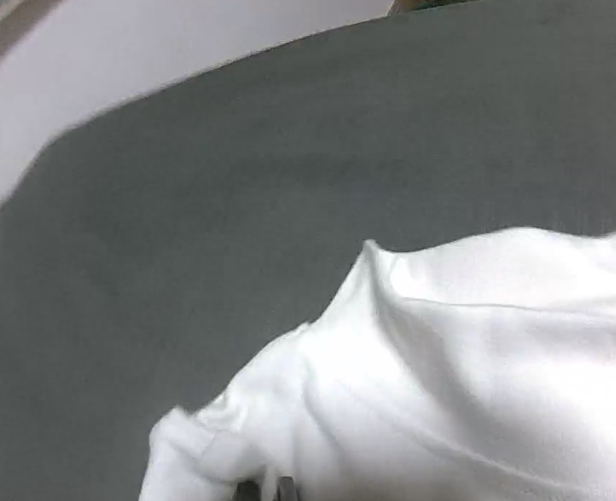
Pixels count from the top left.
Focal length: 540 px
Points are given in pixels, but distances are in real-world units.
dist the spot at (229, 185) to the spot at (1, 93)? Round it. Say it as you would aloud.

forty-three centimetres

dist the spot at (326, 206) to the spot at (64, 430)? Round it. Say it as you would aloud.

fifteen centimetres

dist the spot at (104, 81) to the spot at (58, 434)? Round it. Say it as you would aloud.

fifty-four centimetres

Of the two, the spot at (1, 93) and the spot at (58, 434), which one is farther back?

the spot at (1, 93)

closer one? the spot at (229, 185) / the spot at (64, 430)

the spot at (64, 430)

